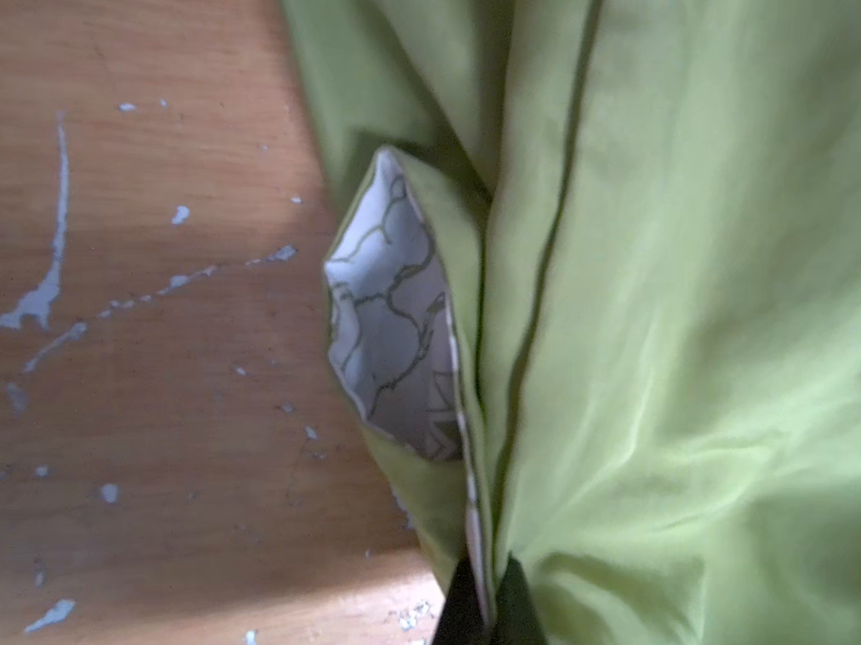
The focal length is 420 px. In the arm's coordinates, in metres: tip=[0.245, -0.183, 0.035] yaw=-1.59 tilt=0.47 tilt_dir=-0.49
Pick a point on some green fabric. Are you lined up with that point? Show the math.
Green fabric: at (758, 155)
Spot straight below the gripper: (457, 524)
Offset right in the image ≈ 0.062 m
Offset up in the image ≈ 0.091 m
Image right, in the arm's axes = (cos(yaw), sin(yaw)) = (cos(-1.59), sin(-1.59)) = (-0.019, -1.000)
Image up, in the arm's axes = (-sin(yaw), cos(yaw)) = (1.000, -0.019)
Move = offset right × image right + offset up × image up = 0.062 × (-0.019, -1.000) + 0.091 × (1.000, -0.019) = (0.090, -0.064) m
Goal = tip + move = (0.245, -0.183) + (0.090, -0.064) = (0.335, -0.247) m
Distance to move = √(0.090² + (-0.064)²) = 0.110 m
Lined up (within 0.02 m)? 0.110 ≥ 0.02, so no
